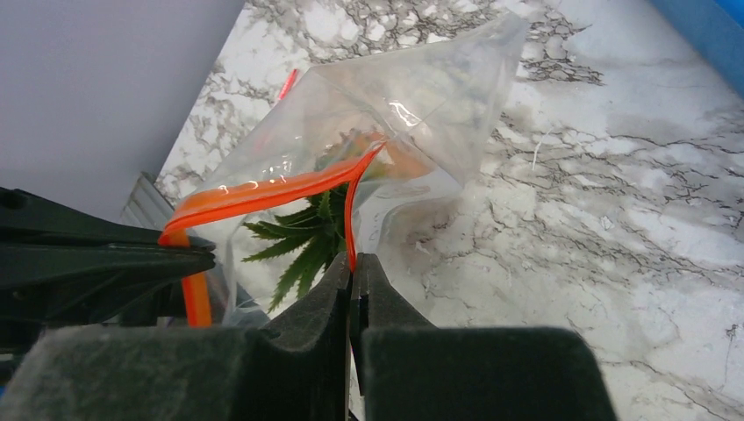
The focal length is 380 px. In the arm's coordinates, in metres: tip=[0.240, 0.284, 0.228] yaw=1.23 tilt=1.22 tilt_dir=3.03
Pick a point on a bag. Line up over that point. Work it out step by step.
Bag: pixel (326, 179)
Spot straight below the gripper: (494, 291)
Offset right in the image ~ -0.010 m
Offset up in the image ~ 0.034 m
Image right, in the arm's axes = (cos(yaw), sin(yaw)) = (cos(1.23), sin(1.23)) = (0.334, 0.942)
Image up, in the arm's axes = (-sin(yaw), cos(yaw)) = (-0.942, 0.334)
Move = offset right * image right + offset up * image up = -0.010 * (0.334, 0.942) + 0.034 * (-0.942, 0.334) = (-0.035, 0.002) m
Goal = tip + move = (0.240, 0.284) + (-0.035, 0.002) = (0.205, 0.286) m
Length of the move = sqrt((-0.035)**2 + 0.002**2) = 0.035 m
Already lined up (within 0.02 m)? 0.035 >= 0.02, so no
